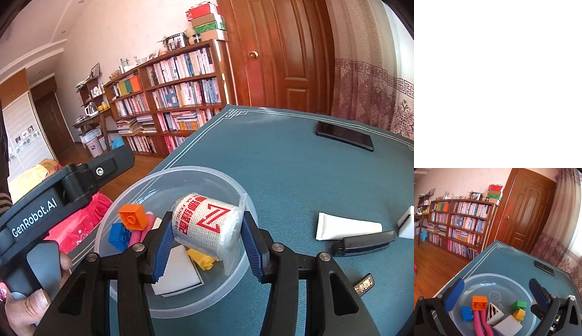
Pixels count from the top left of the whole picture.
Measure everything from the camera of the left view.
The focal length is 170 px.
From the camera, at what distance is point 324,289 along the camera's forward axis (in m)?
0.04

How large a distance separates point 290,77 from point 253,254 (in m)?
1.26

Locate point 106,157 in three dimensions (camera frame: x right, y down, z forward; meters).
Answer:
(-0.065, -0.007, 0.093)

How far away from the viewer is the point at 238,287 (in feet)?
0.46

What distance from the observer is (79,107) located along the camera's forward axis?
2.42 meters

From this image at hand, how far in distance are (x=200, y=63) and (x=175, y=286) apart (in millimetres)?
1329

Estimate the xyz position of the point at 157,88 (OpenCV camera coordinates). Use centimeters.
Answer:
(-46.7, -75.8, 139.7)

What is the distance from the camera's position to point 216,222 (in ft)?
0.30

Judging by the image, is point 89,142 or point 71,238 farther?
point 89,142

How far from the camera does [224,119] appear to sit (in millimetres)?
488

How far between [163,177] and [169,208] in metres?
0.06

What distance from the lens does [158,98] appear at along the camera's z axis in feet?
4.80

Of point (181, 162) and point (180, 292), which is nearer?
point (180, 292)

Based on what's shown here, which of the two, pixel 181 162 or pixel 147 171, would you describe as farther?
pixel 147 171

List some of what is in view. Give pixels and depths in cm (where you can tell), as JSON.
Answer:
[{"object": "white red-lettered gauze roll", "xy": [206, 226], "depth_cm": 9.3}, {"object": "clear round plastic bowl", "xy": [237, 193]}]

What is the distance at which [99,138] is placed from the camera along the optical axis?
245.6 centimetres

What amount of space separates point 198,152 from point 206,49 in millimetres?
1047

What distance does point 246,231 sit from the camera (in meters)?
0.09
